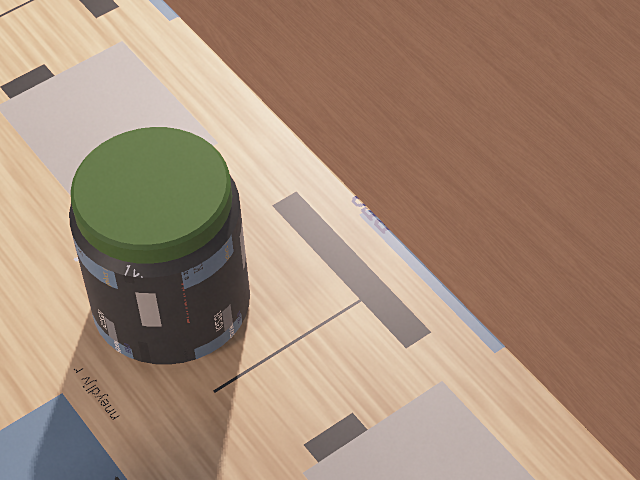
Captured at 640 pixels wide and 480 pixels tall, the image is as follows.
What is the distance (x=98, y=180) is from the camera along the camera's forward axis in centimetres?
80.3

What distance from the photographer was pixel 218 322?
2.757 feet

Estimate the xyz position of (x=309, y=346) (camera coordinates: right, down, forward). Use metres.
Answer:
(-0.006, 0.059, 0.864)

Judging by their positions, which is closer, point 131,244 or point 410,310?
point 131,244

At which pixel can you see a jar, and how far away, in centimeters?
[160,244], 77.7 centimeters

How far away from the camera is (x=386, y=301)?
0.881 m

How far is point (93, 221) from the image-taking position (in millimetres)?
786

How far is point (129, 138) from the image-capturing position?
82.0 centimetres

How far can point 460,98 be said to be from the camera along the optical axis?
2.197 metres

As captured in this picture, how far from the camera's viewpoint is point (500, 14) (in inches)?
90.42

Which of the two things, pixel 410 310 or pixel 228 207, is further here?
pixel 410 310

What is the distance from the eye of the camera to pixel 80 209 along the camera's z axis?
79.1 cm

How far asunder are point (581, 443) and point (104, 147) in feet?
0.965

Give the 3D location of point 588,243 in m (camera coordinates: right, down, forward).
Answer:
(0.349, 0.005, 2.034)

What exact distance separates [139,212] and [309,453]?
0.156 metres

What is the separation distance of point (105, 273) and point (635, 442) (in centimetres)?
118.0

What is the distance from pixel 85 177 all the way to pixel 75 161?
0.495 ft

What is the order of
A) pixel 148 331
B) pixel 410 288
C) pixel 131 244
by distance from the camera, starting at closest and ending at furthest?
pixel 131 244 → pixel 148 331 → pixel 410 288
